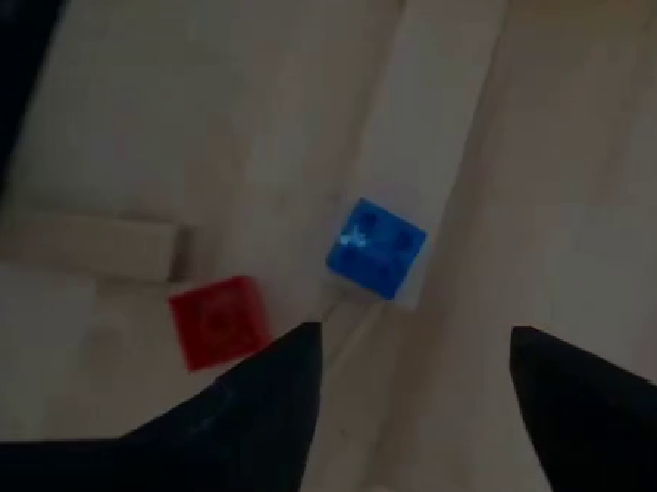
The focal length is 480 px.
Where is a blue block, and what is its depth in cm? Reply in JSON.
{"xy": [375, 247], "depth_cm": 19.5}
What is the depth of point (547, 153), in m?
0.221
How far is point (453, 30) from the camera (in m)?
0.223
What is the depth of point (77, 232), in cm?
20.2
